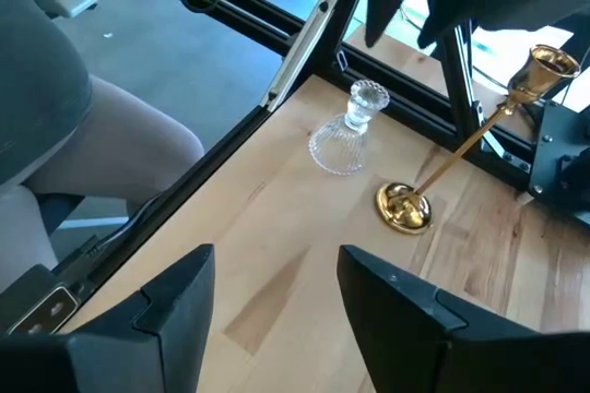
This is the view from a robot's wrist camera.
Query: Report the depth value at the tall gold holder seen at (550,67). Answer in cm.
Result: 23.2
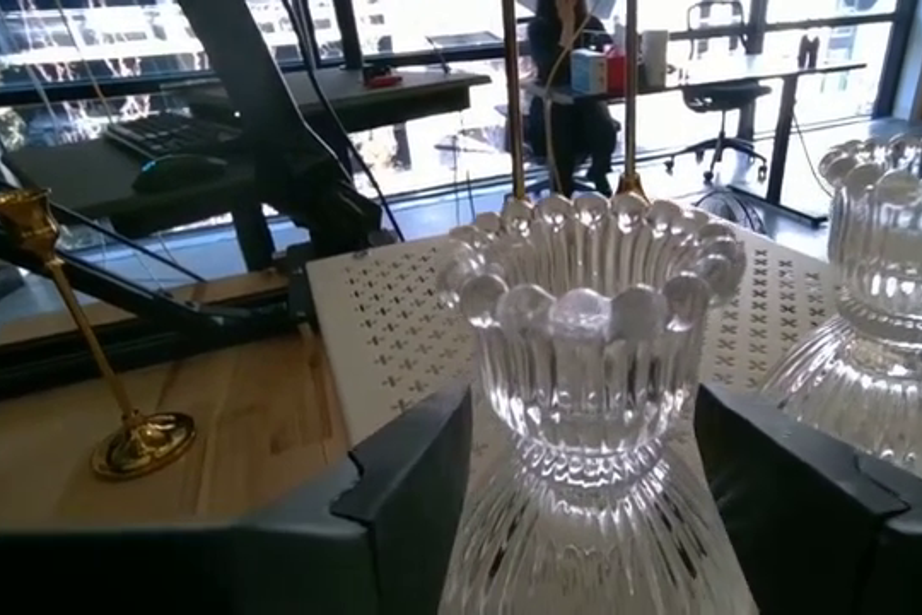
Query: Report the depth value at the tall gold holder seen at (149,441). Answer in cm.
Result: 39.8
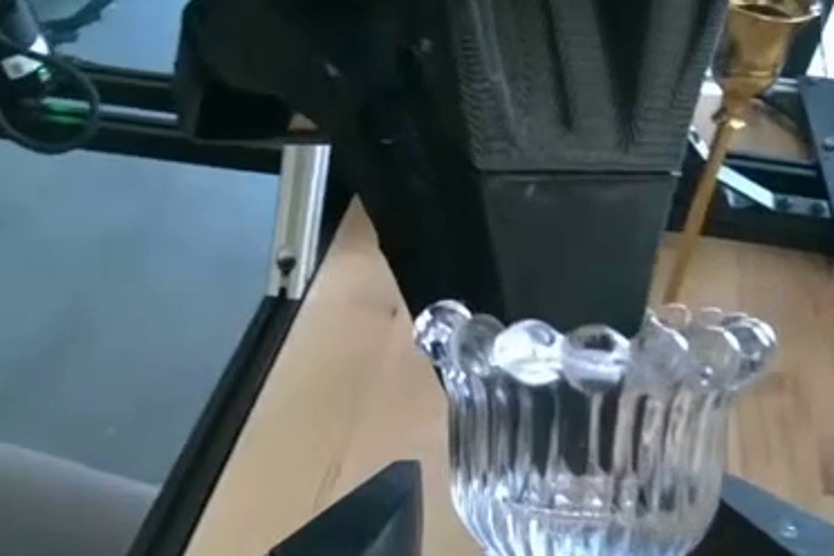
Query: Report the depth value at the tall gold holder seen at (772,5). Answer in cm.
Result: 23.6
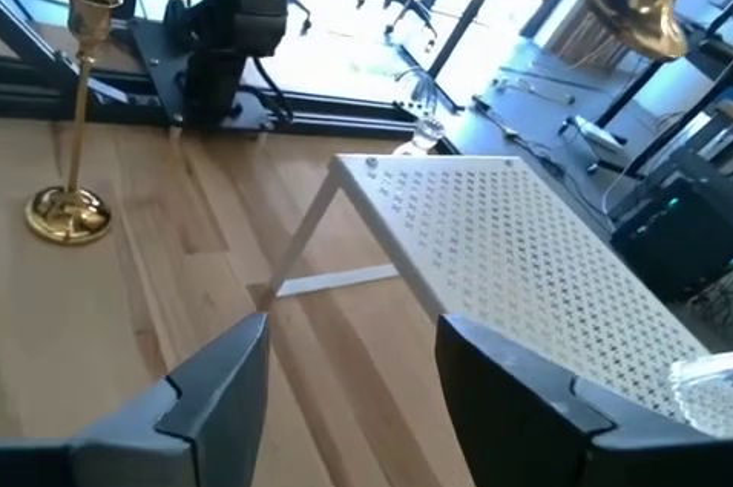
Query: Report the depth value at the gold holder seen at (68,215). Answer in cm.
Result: 40.3
